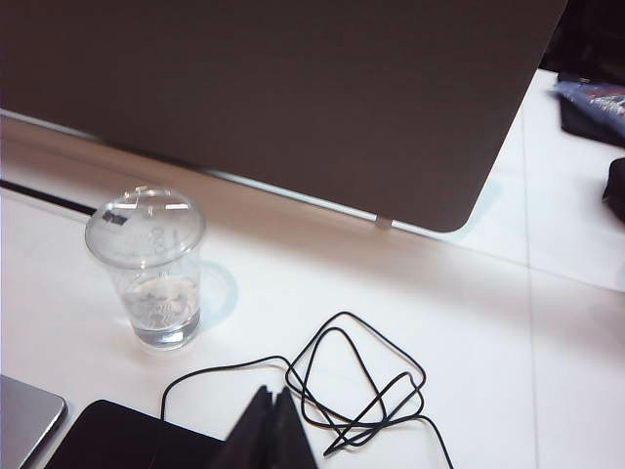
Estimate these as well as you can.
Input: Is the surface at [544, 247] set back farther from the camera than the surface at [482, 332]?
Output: Yes.
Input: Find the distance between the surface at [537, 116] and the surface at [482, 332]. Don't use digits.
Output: Fifty-nine centimetres.
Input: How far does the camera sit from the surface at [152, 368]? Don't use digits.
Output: Forty-four centimetres.
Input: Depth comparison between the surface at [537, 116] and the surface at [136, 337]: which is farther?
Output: The surface at [537, 116].
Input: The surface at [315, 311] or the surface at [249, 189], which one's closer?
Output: The surface at [315, 311].
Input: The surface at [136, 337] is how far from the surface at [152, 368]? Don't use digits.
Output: Four centimetres.
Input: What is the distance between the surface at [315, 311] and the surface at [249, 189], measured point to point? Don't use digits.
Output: Twenty-three centimetres.
